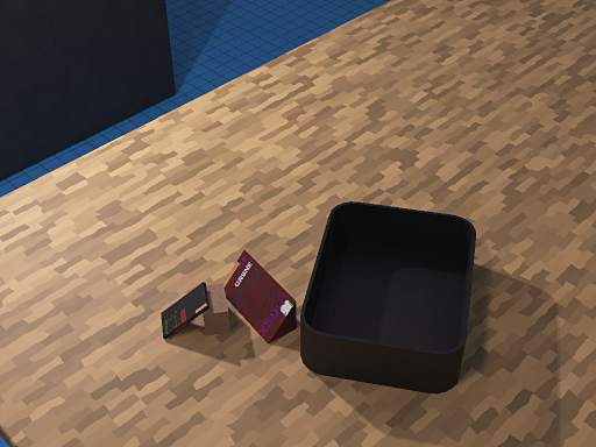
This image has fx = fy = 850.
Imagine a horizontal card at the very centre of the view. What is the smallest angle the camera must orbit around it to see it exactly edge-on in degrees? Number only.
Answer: 41
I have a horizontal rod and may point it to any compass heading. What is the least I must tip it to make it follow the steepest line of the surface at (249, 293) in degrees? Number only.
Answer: 49
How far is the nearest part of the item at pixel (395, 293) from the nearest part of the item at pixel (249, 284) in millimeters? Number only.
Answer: 13
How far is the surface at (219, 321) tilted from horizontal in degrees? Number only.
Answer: 90
